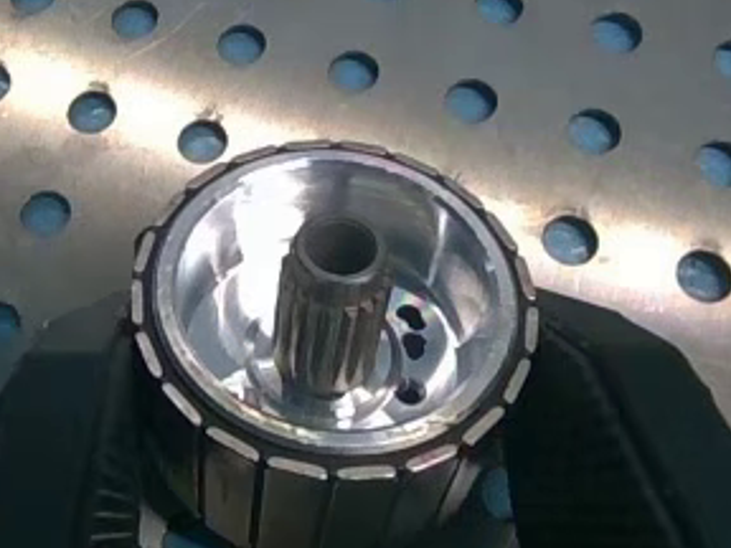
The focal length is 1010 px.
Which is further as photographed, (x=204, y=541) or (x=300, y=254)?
(x=204, y=541)

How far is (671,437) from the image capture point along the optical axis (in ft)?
0.244

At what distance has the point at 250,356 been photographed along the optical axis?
0.294 ft

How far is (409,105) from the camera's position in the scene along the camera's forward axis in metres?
0.131

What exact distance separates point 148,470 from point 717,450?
0.194ft

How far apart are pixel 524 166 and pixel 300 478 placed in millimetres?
60

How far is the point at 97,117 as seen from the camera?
12.8 centimetres

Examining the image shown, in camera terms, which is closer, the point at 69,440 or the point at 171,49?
the point at 69,440

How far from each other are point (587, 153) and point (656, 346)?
0.051m

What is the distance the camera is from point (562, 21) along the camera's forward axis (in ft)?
0.459

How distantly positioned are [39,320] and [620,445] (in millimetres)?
68

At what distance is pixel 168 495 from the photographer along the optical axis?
0.351 feet

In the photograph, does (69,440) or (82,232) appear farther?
(82,232)

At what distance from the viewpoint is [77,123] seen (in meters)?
0.127

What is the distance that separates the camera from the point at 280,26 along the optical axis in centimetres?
13.6

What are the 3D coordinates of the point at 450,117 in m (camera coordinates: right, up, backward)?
(0.011, 0.020, -0.131)

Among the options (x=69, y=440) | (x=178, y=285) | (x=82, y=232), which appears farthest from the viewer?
(x=82, y=232)

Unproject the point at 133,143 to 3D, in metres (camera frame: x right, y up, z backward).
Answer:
(-0.030, 0.017, -0.125)

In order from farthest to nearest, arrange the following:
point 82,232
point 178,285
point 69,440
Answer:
1. point 82,232
2. point 178,285
3. point 69,440

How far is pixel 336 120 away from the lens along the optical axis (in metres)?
0.129

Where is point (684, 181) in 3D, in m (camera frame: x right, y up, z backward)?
(0.039, 0.012, -0.131)

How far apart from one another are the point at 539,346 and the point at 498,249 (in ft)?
0.034
